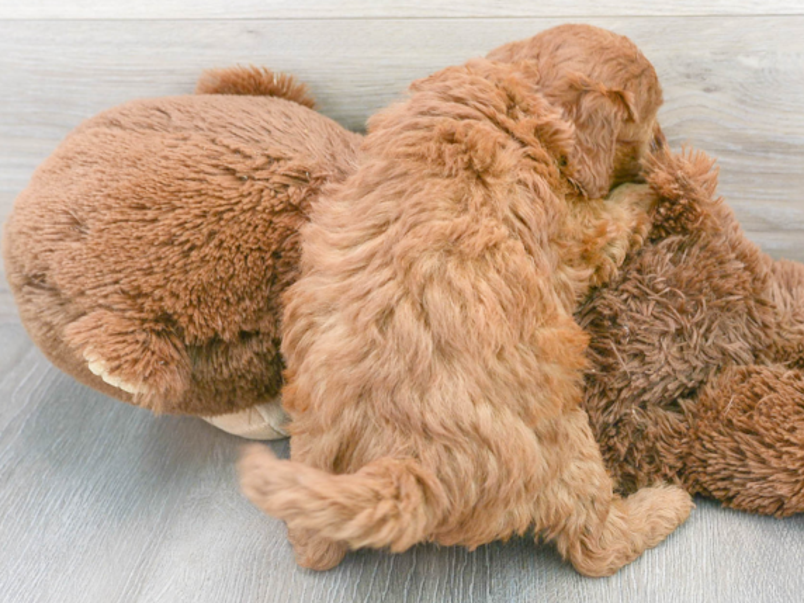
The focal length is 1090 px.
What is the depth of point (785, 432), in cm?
67.3
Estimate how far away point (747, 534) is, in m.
0.680
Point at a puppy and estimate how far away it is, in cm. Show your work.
Pixel: (467, 316)
Edges: (399, 548), (555, 30)
Size in pixels = sqrt((555 - 399)^2 + (548 - 30)^2) = 541 px
True size ≈ 29.0 cm
Distance from the camera = focal length * true size / size in pixels = 1090 * 29.0 / 541 = 58.4 cm
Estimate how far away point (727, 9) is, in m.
0.758
